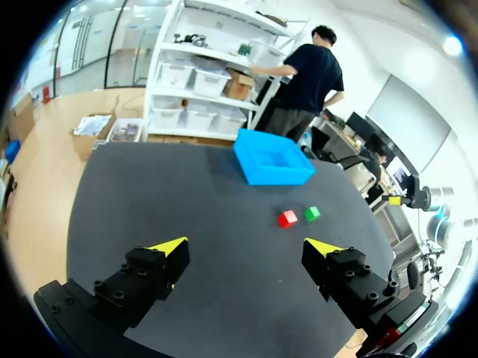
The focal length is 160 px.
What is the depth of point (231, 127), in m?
1.58
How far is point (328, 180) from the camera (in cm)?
64.8
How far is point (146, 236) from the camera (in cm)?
21.3
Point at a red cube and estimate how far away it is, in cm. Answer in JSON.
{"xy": [287, 218], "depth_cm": 34.6}
